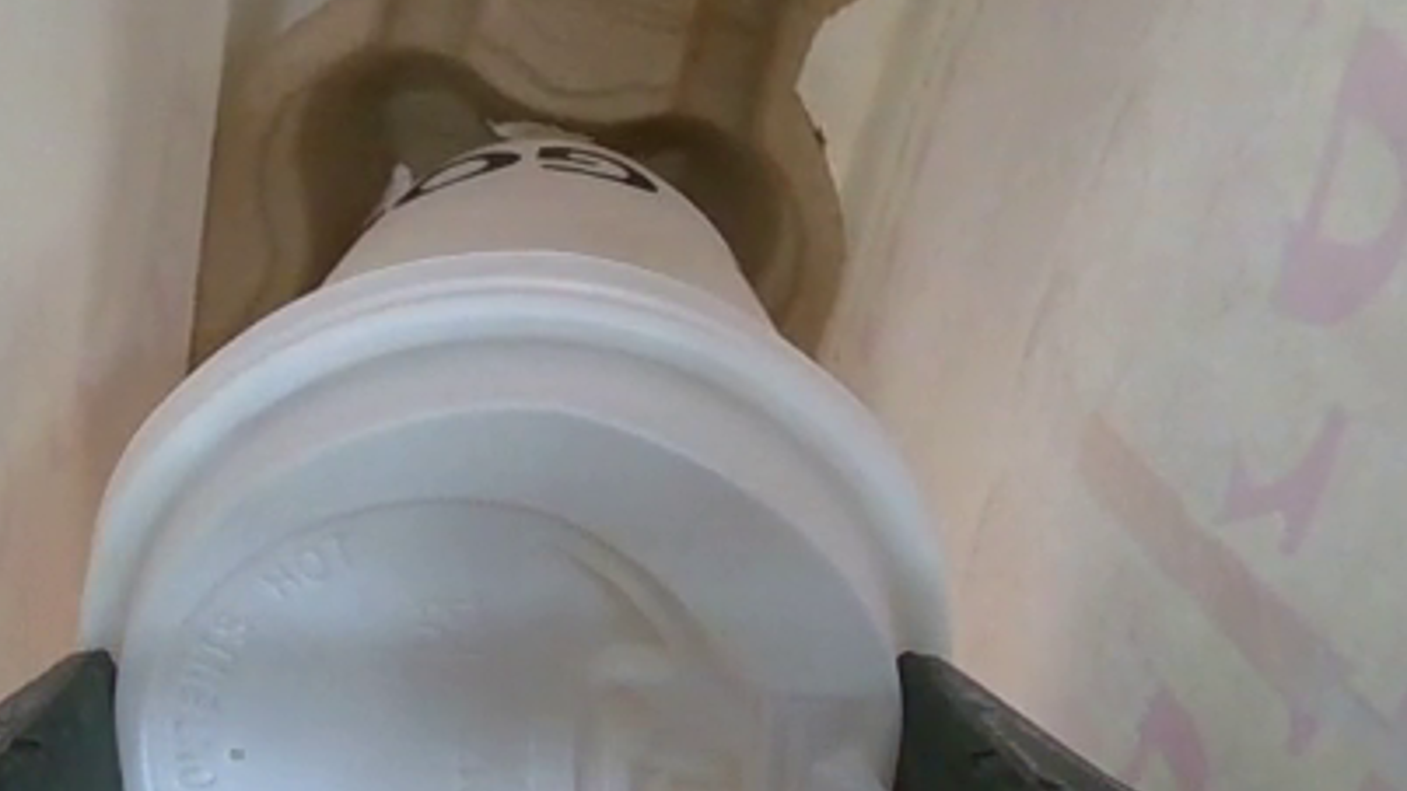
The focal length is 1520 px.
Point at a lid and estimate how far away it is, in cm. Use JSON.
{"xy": [516, 582], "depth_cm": 13.0}
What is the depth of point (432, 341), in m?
0.130
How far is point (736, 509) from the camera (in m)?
0.126
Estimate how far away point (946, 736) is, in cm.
12.5
